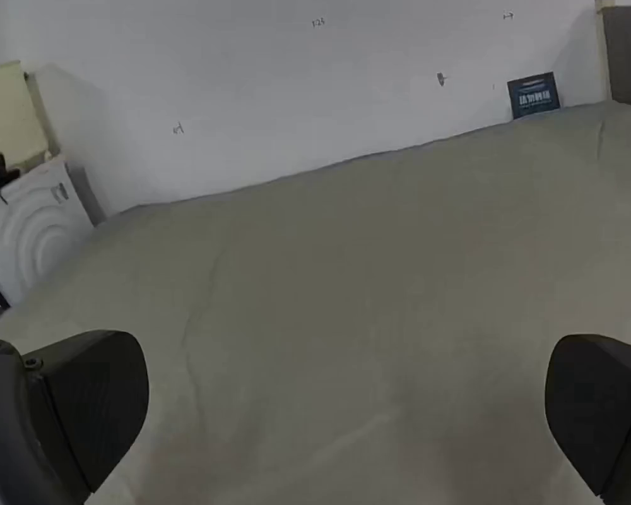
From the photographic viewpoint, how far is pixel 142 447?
43.3cm

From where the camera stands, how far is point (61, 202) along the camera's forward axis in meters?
1.302

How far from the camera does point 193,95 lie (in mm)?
1169

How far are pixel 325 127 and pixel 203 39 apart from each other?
536 mm

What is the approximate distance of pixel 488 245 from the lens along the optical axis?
549 mm

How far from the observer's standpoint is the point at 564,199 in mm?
551

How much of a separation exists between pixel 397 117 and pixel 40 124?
158.9cm

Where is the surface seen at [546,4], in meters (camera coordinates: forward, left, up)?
(0.776, -0.738, 0.747)

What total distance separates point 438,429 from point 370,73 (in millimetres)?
1018

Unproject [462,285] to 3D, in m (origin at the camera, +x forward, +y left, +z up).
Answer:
(0.503, -0.214, -0.056)

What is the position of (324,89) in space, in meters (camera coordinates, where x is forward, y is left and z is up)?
(1.080, -0.022, 0.524)

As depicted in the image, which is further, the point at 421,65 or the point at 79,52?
the point at 79,52

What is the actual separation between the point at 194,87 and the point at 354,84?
58.2 centimetres

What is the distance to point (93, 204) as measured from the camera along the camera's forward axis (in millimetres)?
1572

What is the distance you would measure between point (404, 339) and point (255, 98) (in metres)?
0.978

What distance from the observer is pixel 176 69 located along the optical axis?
1.123 metres

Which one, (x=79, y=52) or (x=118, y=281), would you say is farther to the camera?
(x=79, y=52)

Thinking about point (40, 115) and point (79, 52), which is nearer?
point (79, 52)

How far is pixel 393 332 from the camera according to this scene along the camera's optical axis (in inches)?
19.03

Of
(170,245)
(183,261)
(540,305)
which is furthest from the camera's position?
(170,245)

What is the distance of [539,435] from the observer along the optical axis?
0.292m

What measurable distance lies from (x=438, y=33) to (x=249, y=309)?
0.955m

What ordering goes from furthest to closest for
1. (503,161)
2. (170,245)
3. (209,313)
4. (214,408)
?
(170,245)
(503,161)
(209,313)
(214,408)
